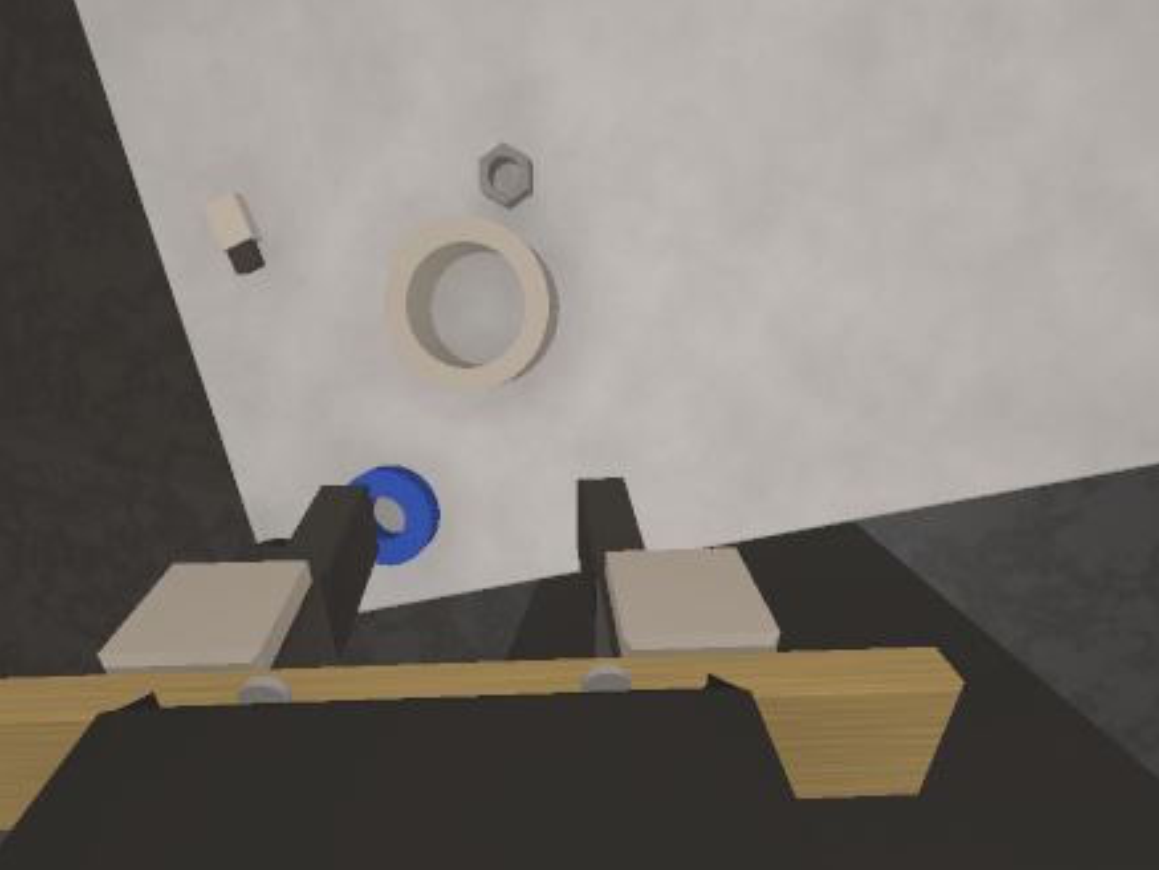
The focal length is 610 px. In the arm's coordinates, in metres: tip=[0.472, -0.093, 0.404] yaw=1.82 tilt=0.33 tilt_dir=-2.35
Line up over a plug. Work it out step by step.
Plug: at (237, 232)
Going straight down, the gripper lands at: (597, 386)
Error right in the picture ≈ -0.248 m
Error up in the picture ≈ 0.111 m
Picture right, in the arm's axes = (cos(yaw), sin(yaw)) = (cos(1.82), sin(1.82)) = (-0.247, 0.969)
Picture up, in the arm's axes = (-sin(yaw), cos(yaw)) = (-0.969, -0.247)
Move = error right × picture right + error up × picture up = -0.248 × (-0.247, 0.969) + 0.111 × (-0.969, -0.247) = (-0.046, -0.268) m
New position = tip + move = (0.472, -0.093) + (-0.046, -0.268) = (0.426, -0.361) m
Distance to move = √((-0.046)² + (-0.268)²) = 0.272 m
Lined up before moving (within 0.02 m)? 0.272 ≥ 0.02, so no
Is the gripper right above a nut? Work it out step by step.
Nut: at (494, 165)
Going straight down, the gripper lands at: (597, 386)
Error right in the picture ≈ -0.065 m
Error up in the picture ≈ 0.143 m
Picture right, in the arm's axes = (cos(yaw), sin(yaw)) = (cos(1.82), sin(1.82)) = (-0.247, 0.969)
Picture up, in the arm's axes = (-sin(yaw), cos(yaw)) = (-0.969, -0.247)
Move = error right × picture right + error up × picture up = -0.065 × (-0.247, 0.969) + 0.143 × (-0.969, -0.247) = (-0.123, -0.098) m
New position = tip + move = (0.472, -0.093) + (-0.123, -0.098) = (0.349, -0.191) m
Distance to move = √((-0.123)² + (-0.098)²) = 0.157 m
Lined up (within 0.02 m)? 0.157 ≥ 0.02, so no
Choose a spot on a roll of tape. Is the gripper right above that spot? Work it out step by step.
Roll of tape: at (420, 287)
Going straight down, the gripper lands at: (597, 386)
Error right in the picture ≈ -0.114 m
Error up in the picture ≈ 0.068 m
Picture right, in the arm's axes = (cos(yaw), sin(yaw)) = (cos(1.82), sin(1.82)) = (-0.247, 0.969)
Picture up, in the arm's axes = (-sin(yaw), cos(yaw)) = (-0.969, -0.247)
Move = error right × picture right + error up × picture up = -0.114 × (-0.247, 0.969) + 0.068 × (-0.969, -0.247) = (-0.038, -0.127) m
New position = tip + move = (0.472, -0.093) + (-0.038, -0.127) = (0.434, -0.220) m
Distance to move = √((-0.038)² + (-0.127)²) = 0.133 m
Lined up (within 0.02 m)? 0.133 ≥ 0.02, so no
